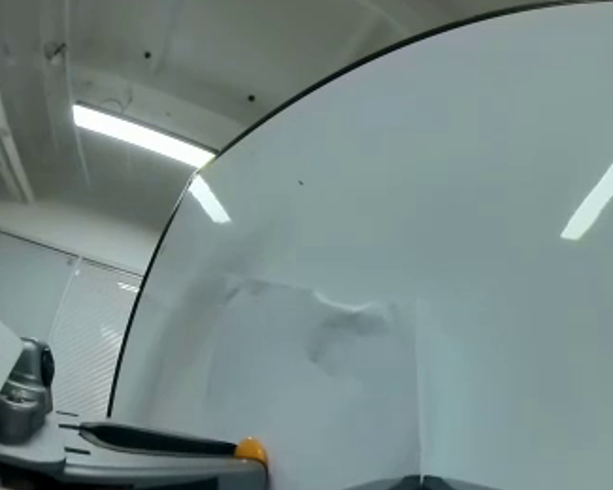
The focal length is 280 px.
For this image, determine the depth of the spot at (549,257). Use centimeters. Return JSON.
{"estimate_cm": 9.5}

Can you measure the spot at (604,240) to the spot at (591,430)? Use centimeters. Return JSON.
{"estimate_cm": 8.4}

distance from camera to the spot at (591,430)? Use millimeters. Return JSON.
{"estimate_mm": 48}

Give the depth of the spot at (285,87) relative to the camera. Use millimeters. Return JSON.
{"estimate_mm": 2818}

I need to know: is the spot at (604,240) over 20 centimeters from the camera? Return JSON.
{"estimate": false}

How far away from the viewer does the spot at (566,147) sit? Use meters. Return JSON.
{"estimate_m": 0.122}

